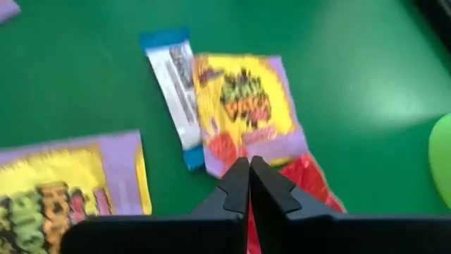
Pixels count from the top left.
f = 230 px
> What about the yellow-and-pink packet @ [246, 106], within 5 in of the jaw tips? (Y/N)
Y
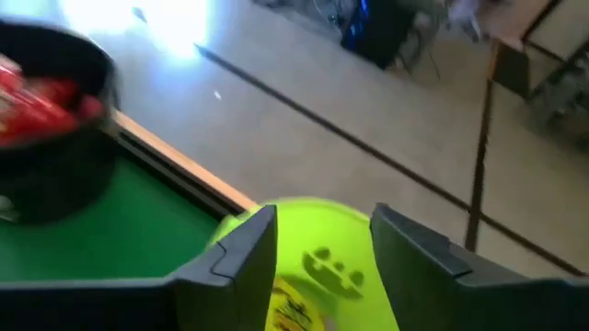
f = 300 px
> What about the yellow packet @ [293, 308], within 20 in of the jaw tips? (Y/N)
Y
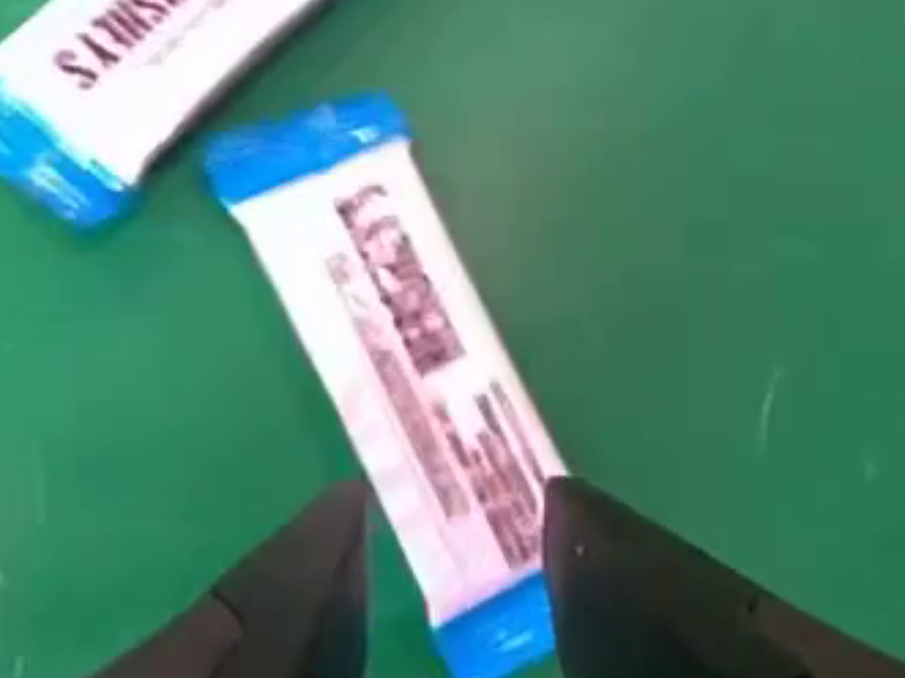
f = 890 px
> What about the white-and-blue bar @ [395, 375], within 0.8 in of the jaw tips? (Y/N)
N
